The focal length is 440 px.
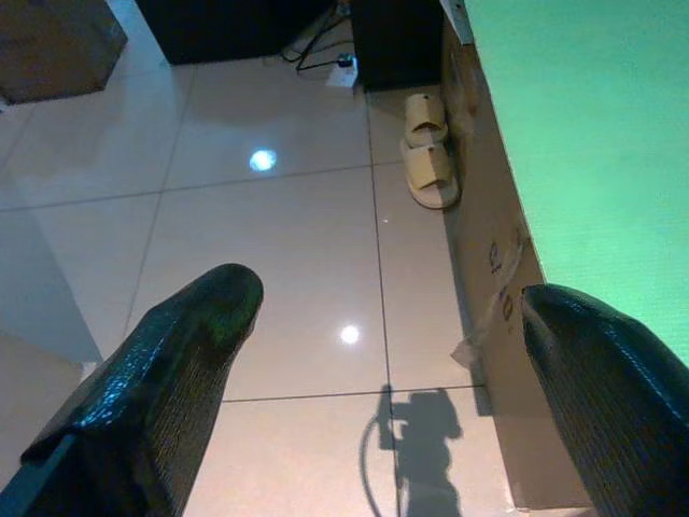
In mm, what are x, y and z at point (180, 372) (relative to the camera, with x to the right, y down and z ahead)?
(-26, 17, 66)

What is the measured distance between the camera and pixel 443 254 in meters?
0.886

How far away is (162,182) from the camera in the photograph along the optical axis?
1.098 m

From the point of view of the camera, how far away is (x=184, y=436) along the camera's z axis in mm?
69

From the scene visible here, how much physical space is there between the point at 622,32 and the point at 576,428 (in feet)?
1.197

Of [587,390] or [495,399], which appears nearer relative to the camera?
[587,390]

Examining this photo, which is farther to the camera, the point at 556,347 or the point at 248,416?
the point at 248,416

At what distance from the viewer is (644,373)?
64 millimetres

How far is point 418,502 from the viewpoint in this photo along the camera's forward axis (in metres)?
0.682

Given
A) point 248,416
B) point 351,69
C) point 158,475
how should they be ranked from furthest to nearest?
point 351,69, point 248,416, point 158,475

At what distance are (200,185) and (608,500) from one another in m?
1.106

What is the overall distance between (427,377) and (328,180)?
50.0 cm

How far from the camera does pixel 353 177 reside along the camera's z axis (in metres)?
1.016

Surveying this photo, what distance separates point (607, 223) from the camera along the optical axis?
240mm

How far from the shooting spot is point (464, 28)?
361 mm

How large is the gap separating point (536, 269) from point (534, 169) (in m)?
0.066

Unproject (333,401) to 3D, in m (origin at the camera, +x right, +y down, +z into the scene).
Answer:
(-0.030, 0.253, 0.779)

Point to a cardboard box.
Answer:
(483,247)
